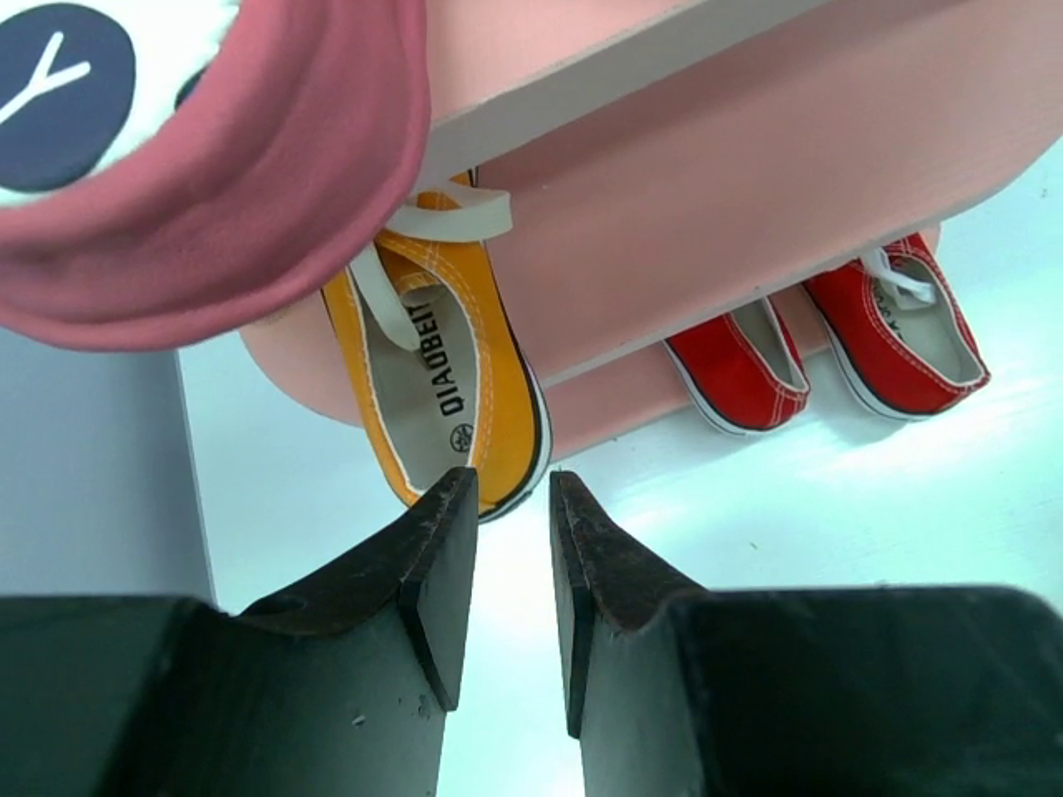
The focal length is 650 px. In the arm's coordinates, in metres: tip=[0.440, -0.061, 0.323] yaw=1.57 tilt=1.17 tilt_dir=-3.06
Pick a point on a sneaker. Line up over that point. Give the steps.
Sneaker: at (449, 394)
Where the gripper would land: (616, 548)
Gap right in the image ~ -0.045 m
Gap up in the image ~ 0.049 m
Image right, in the arm's axes = (cos(yaw), sin(yaw)) = (cos(1.57), sin(1.57)) = (0.001, 1.000)
Image up, in the arm's axes = (-sin(yaw), cos(yaw)) = (-1.000, 0.001)
Move = gap right * image right + gap up * image up = -0.045 * (0.001, 1.000) + 0.049 * (-1.000, 0.001) = (-0.049, -0.045) m
Goal = tip + move = (0.440, -0.061) + (-0.049, -0.045) = (0.391, -0.106) m
Distance to move = sqrt((-0.049)**2 + (-0.045)**2) = 0.067 m
Lined up to begin with (within 0.02 m)? 0.067 >= 0.02, so no
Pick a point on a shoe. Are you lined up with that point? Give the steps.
Shoe: at (902, 341)
Where the gripper would land: (616, 548)
Gap right in the image ~ 0.163 m
Gap up in the image ~ 0.098 m
Image right, in the arm's axes = (cos(yaw), sin(yaw)) = (cos(1.57), sin(1.57)) = (0.001, 1.000)
Image up, in the arm's axes = (-sin(yaw), cos(yaw)) = (-1.000, 0.001)
Move = gap right * image right + gap up * image up = 0.163 * (0.001, 1.000) + 0.098 * (-1.000, 0.001) = (-0.098, 0.163) m
Goal = tip + move = (0.440, -0.061) + (-0.098, 0.163) = (0.342, 0.102) m
Distance to move = sqrt((-0.098)**2 + 0.163**2) = 0.190 m
Lined up (within 0.02 m)? 0.190 >= 0.02, so no
